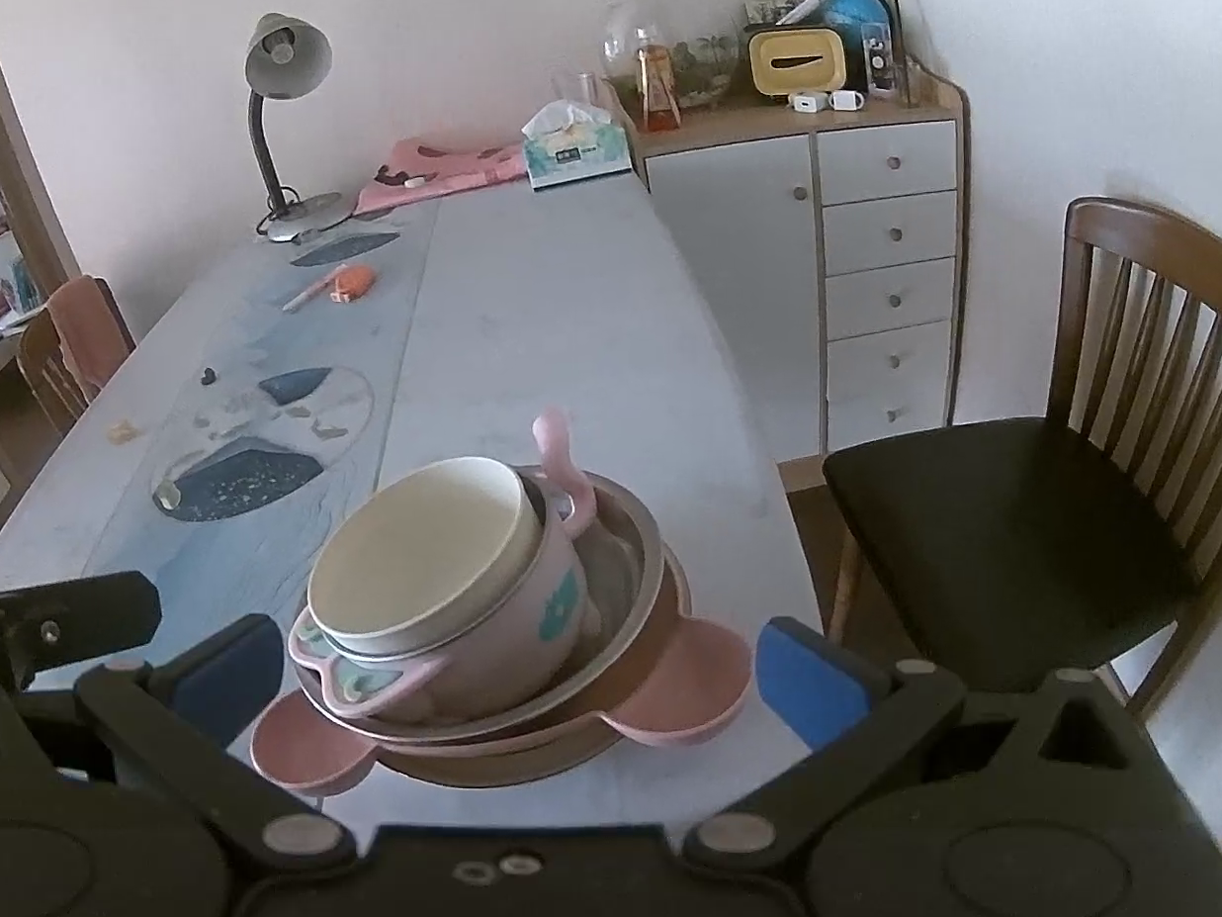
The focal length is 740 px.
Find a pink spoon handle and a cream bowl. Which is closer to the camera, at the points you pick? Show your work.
Pink spoon handle: at (562, 450), depth ≈ 36.5 cm
Cream bowl: at (425, 557), depth ≈ 31.8 cm
Compare the depths: 31.8 < 36.5
Answer: cream bowl
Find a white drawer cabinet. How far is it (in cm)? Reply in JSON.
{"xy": [883, 270], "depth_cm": 120.7}
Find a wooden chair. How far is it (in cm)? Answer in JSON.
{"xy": [1062, 490], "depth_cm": 76.7}
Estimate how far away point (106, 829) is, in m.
0.051
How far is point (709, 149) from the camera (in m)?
1.083
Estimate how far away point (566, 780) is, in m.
0.339
